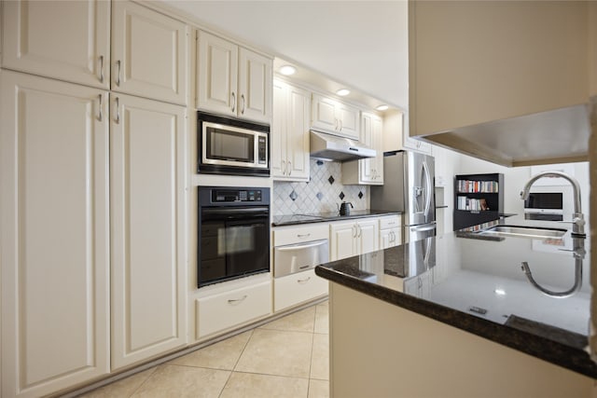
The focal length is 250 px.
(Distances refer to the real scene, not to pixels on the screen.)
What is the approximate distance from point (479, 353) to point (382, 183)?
3.28m

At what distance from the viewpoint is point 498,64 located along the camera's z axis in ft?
1.64

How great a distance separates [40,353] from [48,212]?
692 mm

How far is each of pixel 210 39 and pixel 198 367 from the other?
2223 mm

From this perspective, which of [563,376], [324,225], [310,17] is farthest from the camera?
[324,225]

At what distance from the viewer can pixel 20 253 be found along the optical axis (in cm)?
121

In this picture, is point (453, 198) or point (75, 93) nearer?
point (75, 93)

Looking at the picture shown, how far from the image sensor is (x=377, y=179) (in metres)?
3.53

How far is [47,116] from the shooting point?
4.15 feet

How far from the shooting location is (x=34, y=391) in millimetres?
1241

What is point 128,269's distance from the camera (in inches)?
58.7

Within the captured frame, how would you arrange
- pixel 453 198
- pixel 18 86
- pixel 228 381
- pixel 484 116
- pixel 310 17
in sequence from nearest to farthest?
pixel 484 116 < pixel 18 86 < pixel 228 381 < pixel 310 17 < pixel 453 198

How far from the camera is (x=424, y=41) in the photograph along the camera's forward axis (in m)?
0.61

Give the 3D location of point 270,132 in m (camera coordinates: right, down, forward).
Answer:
(-0.23, -0.56, 2.15)

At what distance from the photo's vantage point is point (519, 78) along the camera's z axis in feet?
1.55

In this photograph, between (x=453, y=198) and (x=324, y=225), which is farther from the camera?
(x=453, y=198)

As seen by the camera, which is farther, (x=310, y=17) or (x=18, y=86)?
(x=310, y=17)

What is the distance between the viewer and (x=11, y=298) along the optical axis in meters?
1.19

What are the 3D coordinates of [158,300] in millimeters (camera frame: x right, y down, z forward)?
(-877, 635, 1593)

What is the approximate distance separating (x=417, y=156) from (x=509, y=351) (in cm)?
352

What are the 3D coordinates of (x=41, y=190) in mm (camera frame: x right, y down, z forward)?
(-1260, -41, 1250)

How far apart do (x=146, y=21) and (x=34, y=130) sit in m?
0.89

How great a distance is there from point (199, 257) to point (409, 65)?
5.41ft
